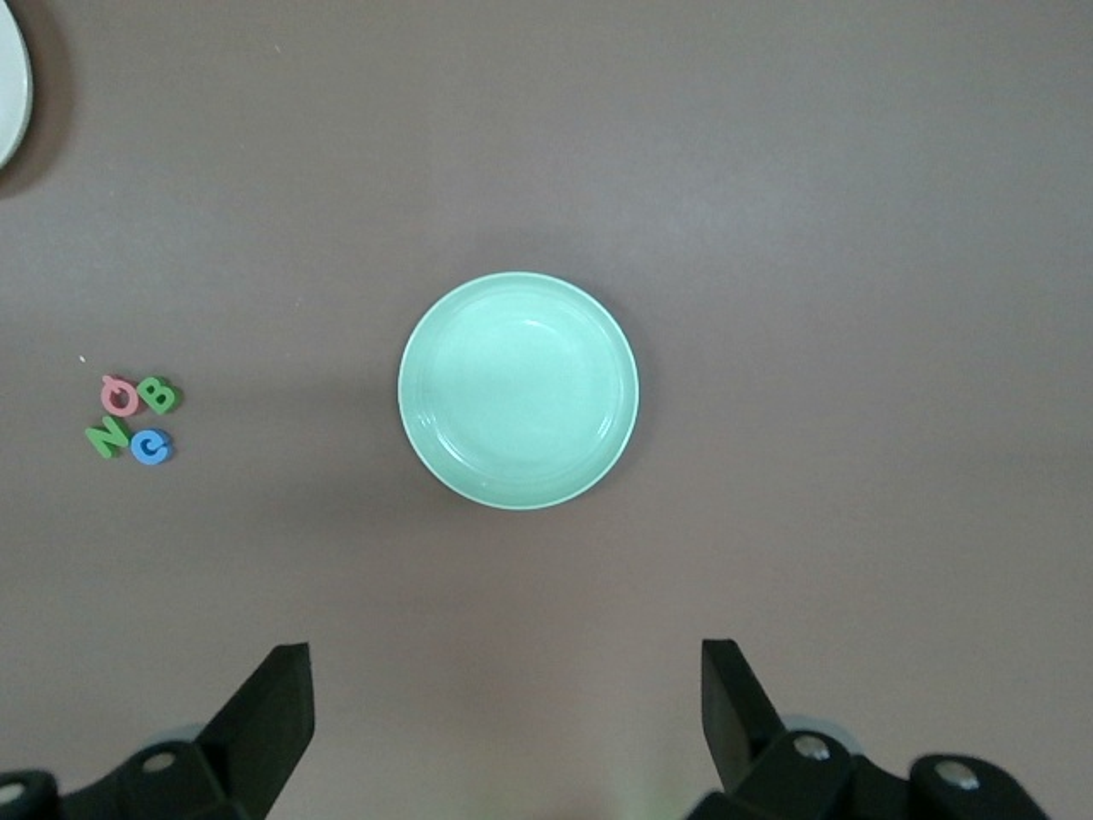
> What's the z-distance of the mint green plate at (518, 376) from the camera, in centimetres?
56.5
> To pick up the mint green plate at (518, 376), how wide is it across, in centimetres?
19.8
